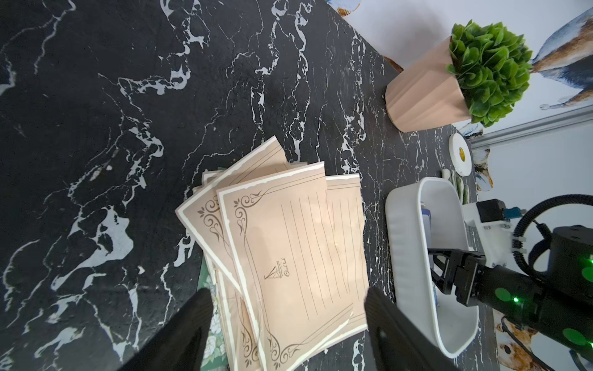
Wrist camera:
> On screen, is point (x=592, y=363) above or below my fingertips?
below
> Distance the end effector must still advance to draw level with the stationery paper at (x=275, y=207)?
11.7cm
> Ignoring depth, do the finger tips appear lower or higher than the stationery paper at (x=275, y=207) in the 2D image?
lower
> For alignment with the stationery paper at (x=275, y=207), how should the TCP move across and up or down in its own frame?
1.5cm to the left, 3.1cm down
